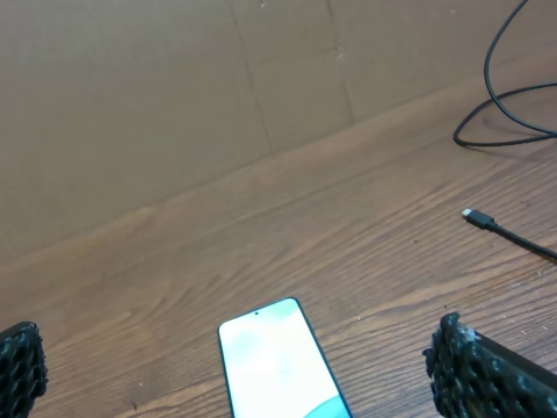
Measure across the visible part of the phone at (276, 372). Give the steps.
Real size ≈ 7.4 cm
Edges: (229, 389), (324, 355)
Apparent size = √((324 - 229)² + (389 - 355)²) = 101 px
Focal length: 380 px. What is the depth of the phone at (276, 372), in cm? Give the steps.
Depth = focal length × real size / apparent size = 380 × 7.4 / 101 = 27.8 cm
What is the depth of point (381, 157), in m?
0.508
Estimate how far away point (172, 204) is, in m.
0.598
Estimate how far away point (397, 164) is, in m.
0.477
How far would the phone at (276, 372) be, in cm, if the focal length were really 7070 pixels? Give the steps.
Depth = focal length × real size / apparent size = 7070 × 7.4 / 101 = 518.0 cm
